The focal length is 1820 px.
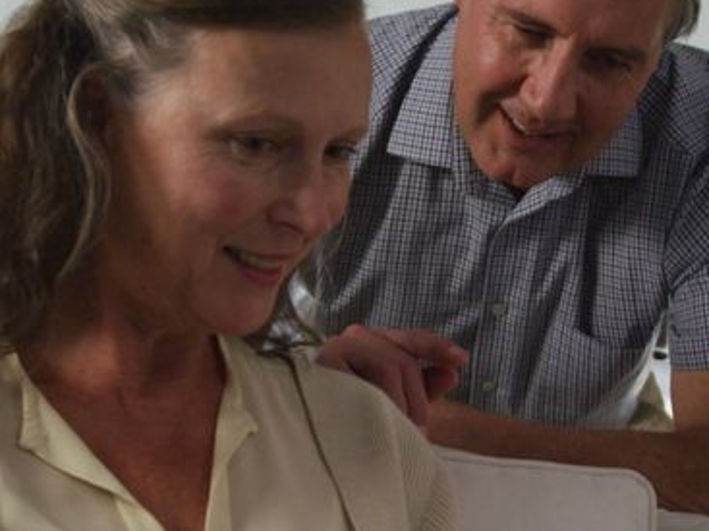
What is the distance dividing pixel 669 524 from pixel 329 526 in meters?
0.46

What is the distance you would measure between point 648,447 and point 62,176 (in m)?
0.65

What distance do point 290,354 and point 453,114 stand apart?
501mm

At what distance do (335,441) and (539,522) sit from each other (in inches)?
8.8

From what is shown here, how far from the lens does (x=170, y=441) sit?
4.22ft

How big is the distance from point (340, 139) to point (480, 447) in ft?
1.49

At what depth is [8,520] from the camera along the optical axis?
1.16 meters

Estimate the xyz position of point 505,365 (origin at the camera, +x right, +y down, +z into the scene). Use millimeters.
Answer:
(156, 104, 1882)

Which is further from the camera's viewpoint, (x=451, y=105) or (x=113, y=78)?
(x=451, y=105)

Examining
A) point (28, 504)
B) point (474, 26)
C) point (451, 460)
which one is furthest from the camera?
point (474, 26)

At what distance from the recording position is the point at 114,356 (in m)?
1.30

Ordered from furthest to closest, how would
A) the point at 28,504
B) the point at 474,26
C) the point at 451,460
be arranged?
the point at 474,26
the point at 451,460
the point at 28,504

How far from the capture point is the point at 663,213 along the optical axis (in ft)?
6.16

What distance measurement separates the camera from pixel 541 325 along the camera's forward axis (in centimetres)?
189

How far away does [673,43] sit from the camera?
195cm

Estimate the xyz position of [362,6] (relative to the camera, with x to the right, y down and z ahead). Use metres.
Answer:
(0.01, -0.18, 1.29)

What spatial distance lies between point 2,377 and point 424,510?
1.09 ft

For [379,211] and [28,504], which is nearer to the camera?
[28,504]

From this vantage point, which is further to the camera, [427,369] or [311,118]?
[427,369]

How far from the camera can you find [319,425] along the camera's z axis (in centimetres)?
136

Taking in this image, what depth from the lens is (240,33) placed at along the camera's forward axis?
48.8 inches

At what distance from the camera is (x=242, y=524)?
4.08 ft

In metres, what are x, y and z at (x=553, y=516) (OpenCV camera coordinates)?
(0.16, 0.21, 1.48)
